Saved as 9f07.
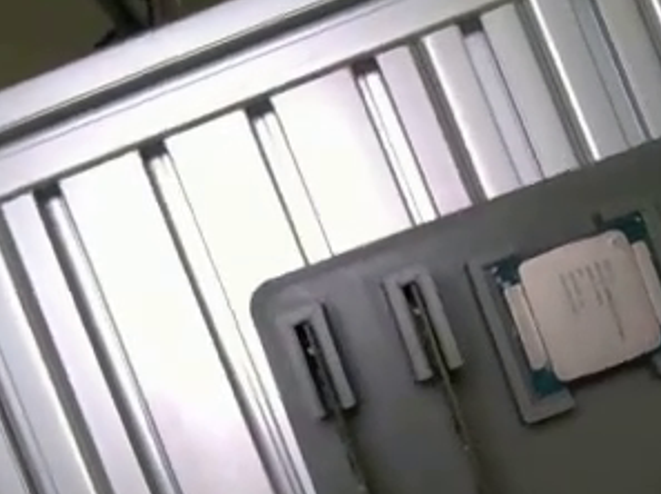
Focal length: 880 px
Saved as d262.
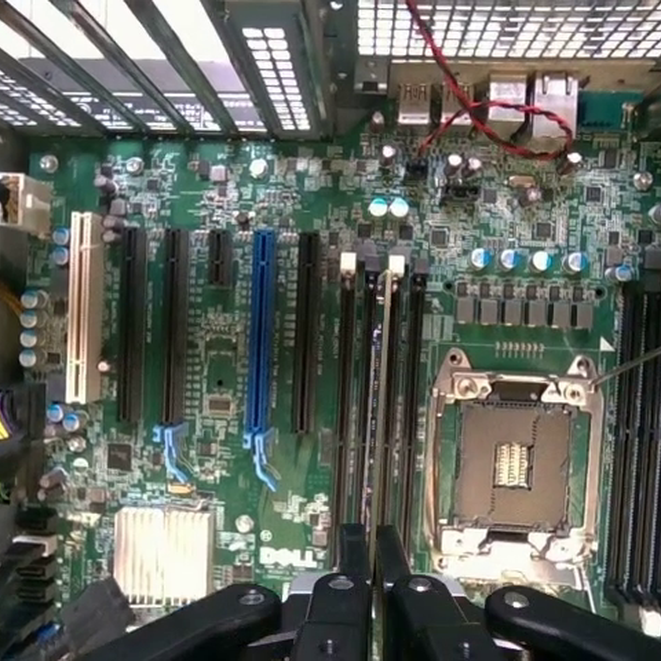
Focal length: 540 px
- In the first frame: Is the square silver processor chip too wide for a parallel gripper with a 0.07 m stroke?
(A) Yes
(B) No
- B
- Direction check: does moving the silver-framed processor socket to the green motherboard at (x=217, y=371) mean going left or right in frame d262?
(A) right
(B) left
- B
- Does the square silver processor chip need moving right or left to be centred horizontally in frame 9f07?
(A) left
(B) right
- A
